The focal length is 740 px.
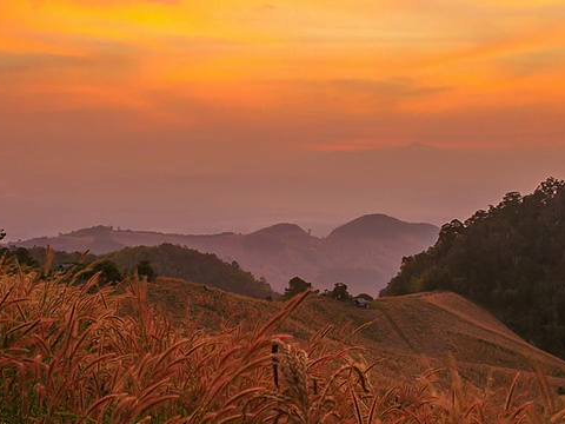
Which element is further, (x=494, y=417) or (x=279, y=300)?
(x=279, y=300)

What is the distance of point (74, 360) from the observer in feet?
14.5

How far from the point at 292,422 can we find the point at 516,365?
45242mm

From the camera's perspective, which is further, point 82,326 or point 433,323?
point 433,323

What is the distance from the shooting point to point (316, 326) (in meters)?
39.5

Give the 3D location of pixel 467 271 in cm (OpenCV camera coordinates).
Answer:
(1921, 616, 7616)

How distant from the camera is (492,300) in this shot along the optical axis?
2912 inches

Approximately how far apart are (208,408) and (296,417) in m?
1.24

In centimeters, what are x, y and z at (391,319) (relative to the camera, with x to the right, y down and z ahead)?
(730, 722, 4929)

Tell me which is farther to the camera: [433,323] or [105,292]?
[433,323]

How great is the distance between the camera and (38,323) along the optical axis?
460cm

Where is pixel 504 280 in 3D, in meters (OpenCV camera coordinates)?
(23.39, 7.26, 77.44)

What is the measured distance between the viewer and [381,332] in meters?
45.8

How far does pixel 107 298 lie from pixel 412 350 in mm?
38330

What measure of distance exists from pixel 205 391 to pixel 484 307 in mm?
70842

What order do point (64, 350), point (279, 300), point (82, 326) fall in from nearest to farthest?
point (64, 350), point (82, 326), point (279, 300)

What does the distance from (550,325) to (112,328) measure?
7200cm

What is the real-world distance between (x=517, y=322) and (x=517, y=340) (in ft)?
53.5

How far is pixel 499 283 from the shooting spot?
3007 inches

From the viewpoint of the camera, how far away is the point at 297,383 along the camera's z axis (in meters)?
3.36

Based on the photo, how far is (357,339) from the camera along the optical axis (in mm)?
41655

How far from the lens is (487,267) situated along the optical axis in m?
76.8

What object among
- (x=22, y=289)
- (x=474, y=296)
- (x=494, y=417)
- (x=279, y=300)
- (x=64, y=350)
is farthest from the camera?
(x=474, y=296)
